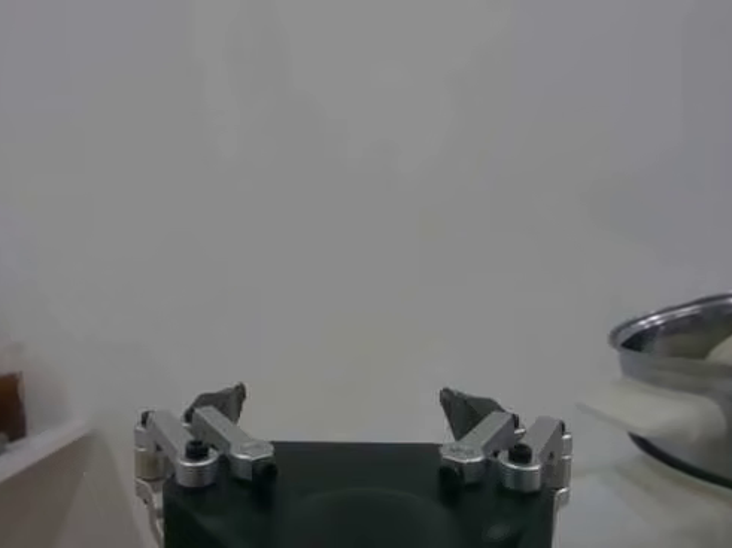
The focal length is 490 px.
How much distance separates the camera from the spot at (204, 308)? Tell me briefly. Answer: 65.2 centimeters or so.
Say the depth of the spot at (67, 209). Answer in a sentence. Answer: The depth is 64.1 centimeters.
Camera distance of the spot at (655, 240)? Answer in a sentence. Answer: That's 65.0 centimeters.
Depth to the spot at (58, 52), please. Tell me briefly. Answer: Looks like 63.2 centimeters.
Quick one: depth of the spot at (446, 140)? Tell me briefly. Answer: About 64.6 centimeters.
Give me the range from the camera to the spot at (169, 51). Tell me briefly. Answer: Depth: 63.6 centimeters.
